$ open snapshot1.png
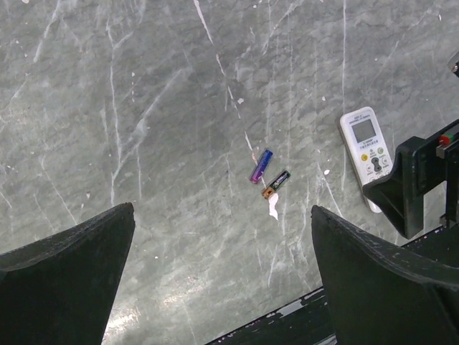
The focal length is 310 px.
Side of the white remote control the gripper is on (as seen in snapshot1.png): left
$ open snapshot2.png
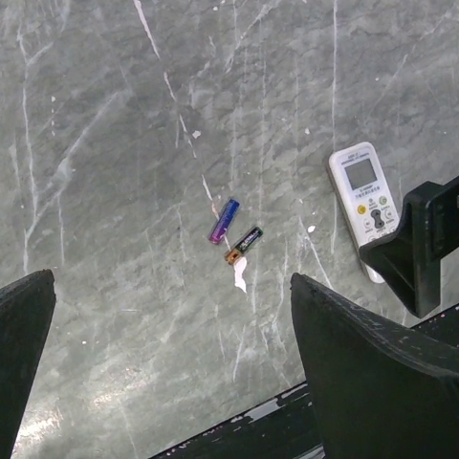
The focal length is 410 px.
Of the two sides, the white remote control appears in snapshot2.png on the right.
